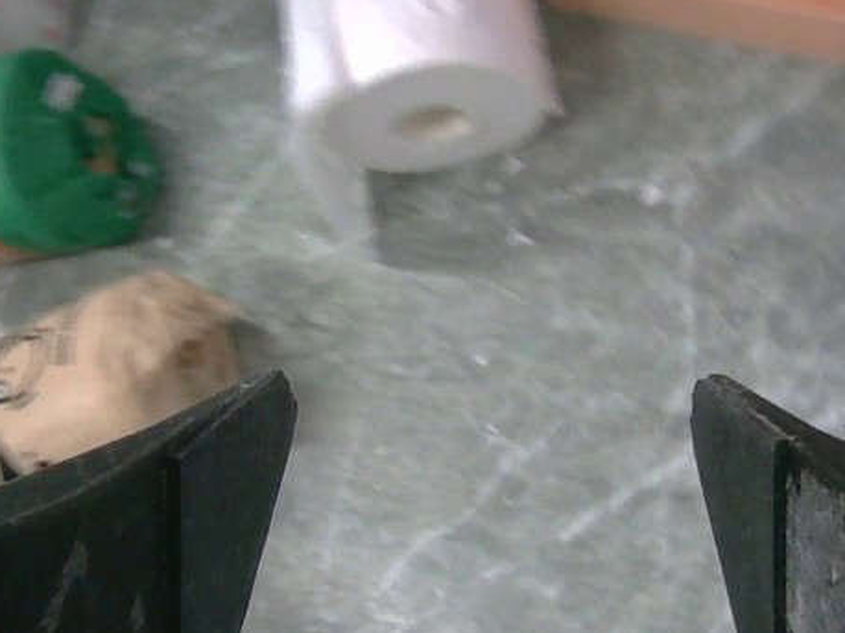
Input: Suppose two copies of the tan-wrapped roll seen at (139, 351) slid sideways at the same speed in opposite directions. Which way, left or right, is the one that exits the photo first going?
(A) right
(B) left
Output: B
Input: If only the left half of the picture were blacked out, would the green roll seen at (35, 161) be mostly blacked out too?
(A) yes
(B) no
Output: A
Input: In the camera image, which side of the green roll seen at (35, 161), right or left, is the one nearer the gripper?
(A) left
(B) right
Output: B
